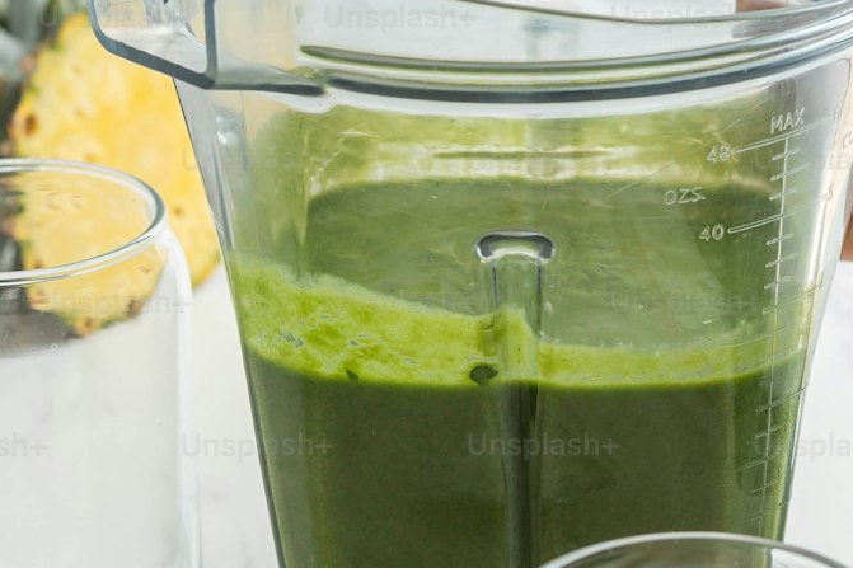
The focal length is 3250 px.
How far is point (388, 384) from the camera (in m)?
0.666
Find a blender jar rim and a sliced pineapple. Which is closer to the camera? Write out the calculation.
Blender jar rim: pixel (515, 79), depth ≈ 61.1 cm
Sliced pineapple: pixel (107, 135), depth ≈ 97.5 cm
Comparison: 61.1 < 97.5
Closer to the camera: blender jar rim
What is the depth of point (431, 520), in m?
0.681
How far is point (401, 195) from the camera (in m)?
0.659
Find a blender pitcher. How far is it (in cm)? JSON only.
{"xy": [501, 243], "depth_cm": 65.3}
